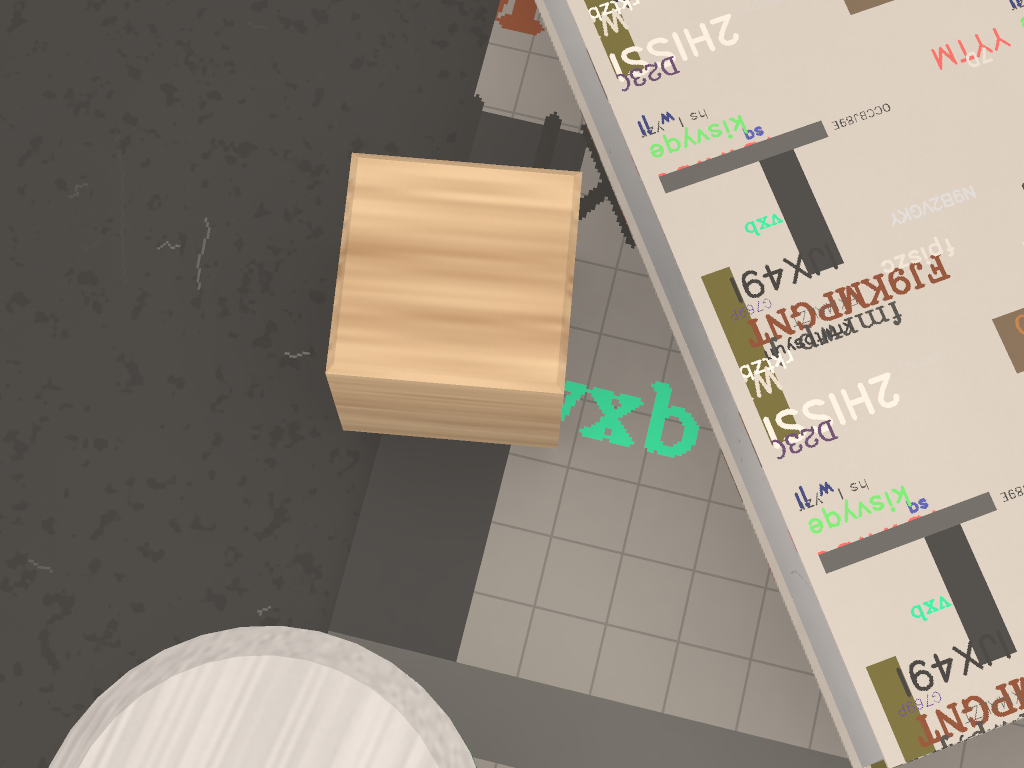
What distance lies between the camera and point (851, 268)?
34.1 cm

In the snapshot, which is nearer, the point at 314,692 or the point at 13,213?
the point at 314,692

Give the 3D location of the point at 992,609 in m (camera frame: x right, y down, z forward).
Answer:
(0.082, 0.039, 0.324)

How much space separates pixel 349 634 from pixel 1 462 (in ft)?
0.245

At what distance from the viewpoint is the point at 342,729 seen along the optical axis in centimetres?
21.4

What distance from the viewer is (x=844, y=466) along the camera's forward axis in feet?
1.087

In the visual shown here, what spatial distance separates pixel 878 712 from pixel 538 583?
0.226ft

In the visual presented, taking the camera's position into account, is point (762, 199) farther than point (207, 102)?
No

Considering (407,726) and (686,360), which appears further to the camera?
(686,360)

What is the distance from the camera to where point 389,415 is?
34.7 centimetres

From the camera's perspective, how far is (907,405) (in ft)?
1.097

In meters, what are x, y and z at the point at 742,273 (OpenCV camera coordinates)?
(0.041, -0.020, 0.341)

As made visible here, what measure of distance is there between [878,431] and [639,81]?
0.078 meters

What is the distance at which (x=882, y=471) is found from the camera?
0.331 metres

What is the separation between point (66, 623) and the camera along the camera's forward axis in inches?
13.88

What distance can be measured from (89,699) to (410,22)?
0.149 metres

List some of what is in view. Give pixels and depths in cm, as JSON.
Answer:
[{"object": "block", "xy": [454, 300], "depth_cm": 32.6}]

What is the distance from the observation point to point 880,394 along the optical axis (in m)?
0.335
